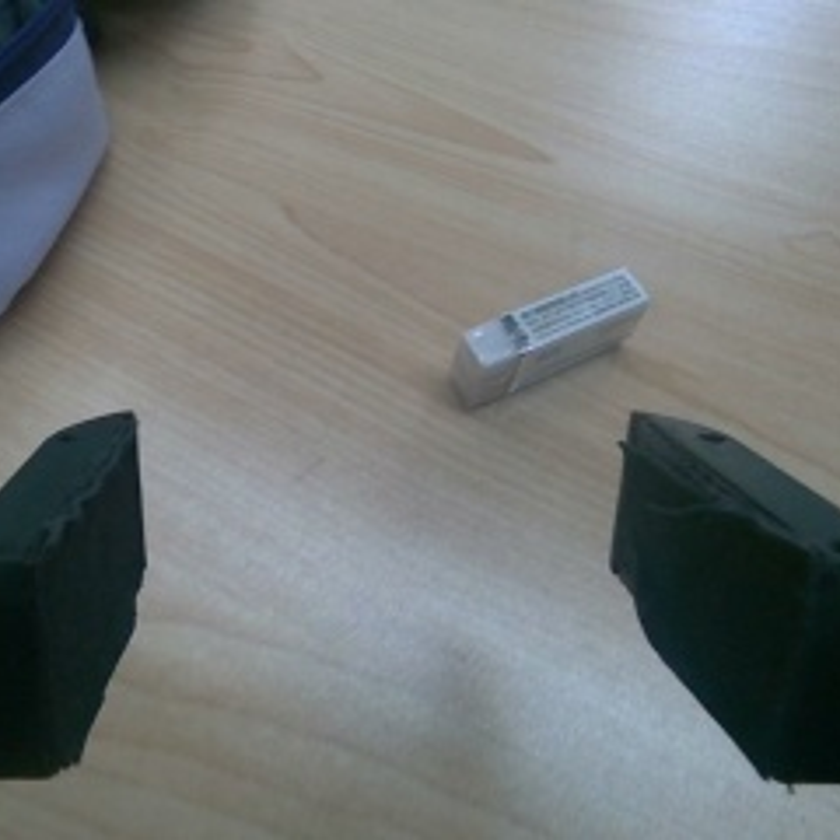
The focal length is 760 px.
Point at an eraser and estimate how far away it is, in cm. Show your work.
Pixel: (565, 327)
Endpoints: (453, 375), (644, 296)
Size in pixels = √((644 - 453)² + (375 - 296)²) = 207 px
True size ≈ 4.4 cm
Distance from the camera = focal length · true size / size in pixels = 760 · 4.4 / 207 = 16.2 cm
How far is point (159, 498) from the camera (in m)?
0.163
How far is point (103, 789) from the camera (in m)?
0.137
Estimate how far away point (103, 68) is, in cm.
22.9
